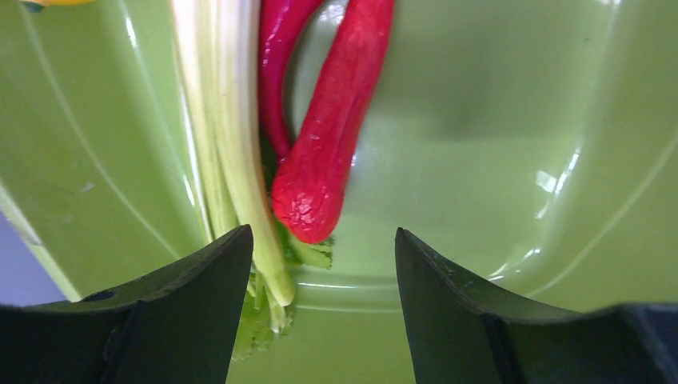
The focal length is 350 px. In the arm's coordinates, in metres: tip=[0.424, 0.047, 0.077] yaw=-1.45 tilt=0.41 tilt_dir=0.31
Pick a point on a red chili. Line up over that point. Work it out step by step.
Red chili: pixel (312, 176)
Where the gripper would land: (331, 202)
Error right in the picture ≈ -0.009 m
Error up in the picture ≈ 0.014 m
Picture right, in the arm's axes = (cos(yaw), sin(yaw)) = (cos(-1.45), sin(-1.45)) = (0.121, -0.993)
Picture up, in the arm's axes = (-sin(yaw), cos(yaw)) = (0.993, 0.121)
Move = error right × picture right + error up × picture up = -0.009 × (0.121, -0.993) + 0.014 × (0.993, 0.121) = (0.013, 0.011) m
Goal = tip + move = (0.424, 0.047) + (0.013, 0.011) = (0.437, 0.058) m
Distance to move = √(0.013² + 0.011²) = 0.017 m
Already lined up (within 0.02 m)? 0.017 < 0.02, so yes
